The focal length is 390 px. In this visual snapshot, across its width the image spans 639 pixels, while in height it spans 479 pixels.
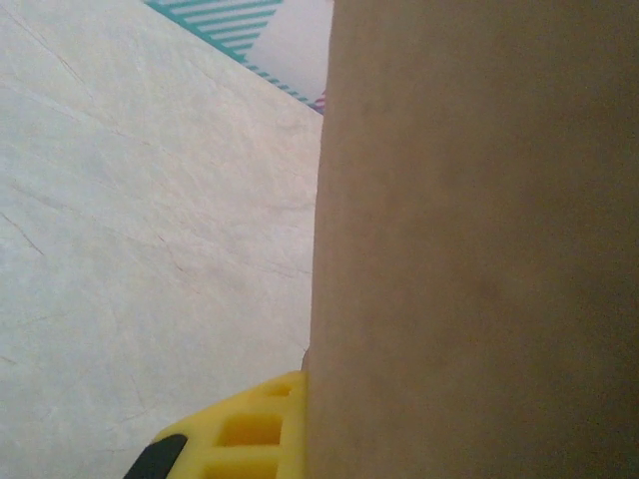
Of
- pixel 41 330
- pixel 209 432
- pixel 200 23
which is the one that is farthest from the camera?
pixel 200 23

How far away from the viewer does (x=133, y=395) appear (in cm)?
16.3

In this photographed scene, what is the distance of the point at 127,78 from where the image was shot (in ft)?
0.82

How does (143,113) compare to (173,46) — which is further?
(173,46)

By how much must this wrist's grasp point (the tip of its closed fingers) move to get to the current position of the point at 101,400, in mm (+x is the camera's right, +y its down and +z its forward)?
(-85, 29, 62)

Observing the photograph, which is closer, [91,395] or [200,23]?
[91,395]

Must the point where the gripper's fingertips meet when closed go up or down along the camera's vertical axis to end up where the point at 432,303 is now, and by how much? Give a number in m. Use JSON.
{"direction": "up", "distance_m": 0.027}

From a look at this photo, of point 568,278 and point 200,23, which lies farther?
point 200,23

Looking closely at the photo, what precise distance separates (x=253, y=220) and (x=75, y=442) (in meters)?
0.15

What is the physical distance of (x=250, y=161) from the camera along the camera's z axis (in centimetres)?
28.9

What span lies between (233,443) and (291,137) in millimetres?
303

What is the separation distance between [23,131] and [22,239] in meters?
0.06

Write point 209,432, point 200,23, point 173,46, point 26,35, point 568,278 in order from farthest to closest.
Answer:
point 200,23 → point 173,46 → point 26,35 → point 209,432 → point 568,278

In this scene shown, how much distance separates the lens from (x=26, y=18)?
0.726 ft

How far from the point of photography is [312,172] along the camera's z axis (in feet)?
1.10

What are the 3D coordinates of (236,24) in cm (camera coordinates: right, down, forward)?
(-7.0, -19.5, 35.0)

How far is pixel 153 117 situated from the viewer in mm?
247

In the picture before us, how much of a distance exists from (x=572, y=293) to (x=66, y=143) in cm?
22.9

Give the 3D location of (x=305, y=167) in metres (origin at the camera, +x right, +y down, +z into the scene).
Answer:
(-0.007, -0.062, 0.333)

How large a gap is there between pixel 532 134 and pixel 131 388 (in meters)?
0.17

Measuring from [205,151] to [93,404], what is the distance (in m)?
0.17

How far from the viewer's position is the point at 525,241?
4.1 centimetres

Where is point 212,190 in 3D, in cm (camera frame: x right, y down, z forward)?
(-6.5, -3.2, 25.0)

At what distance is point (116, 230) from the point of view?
0.19m

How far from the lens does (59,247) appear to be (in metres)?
0.17

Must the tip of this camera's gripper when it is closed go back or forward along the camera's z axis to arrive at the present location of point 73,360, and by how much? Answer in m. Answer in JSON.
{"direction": "forward", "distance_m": 0.062}

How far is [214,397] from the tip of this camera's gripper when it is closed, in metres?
0.11
